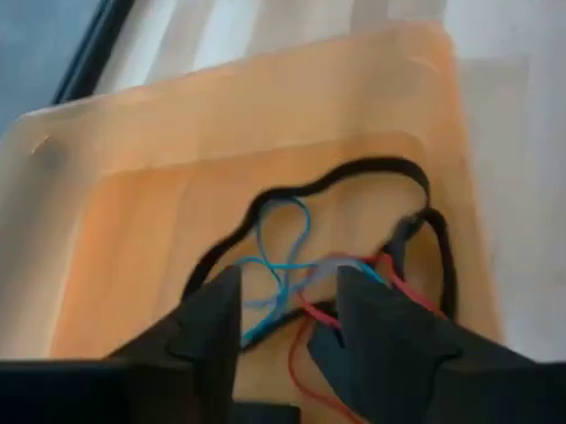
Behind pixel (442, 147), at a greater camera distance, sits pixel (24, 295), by 38 mm.
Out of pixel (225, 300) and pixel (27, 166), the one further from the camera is pixel (27, 166).
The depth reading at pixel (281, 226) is 214 mm.
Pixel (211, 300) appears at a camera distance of 80 mm.
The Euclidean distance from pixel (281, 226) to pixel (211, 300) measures 135 mm.
